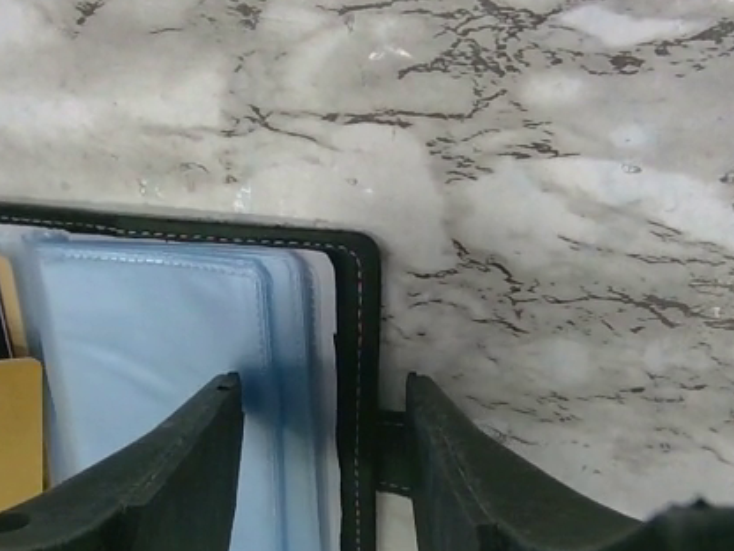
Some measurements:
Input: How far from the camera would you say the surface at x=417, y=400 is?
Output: 128 millimeters
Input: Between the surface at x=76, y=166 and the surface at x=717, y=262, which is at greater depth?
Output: the surface at x=76, y=166
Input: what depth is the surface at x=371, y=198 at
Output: 138 millimeters
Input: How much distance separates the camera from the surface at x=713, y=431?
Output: 137 millimeters
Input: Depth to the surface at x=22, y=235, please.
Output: 158 millimeters
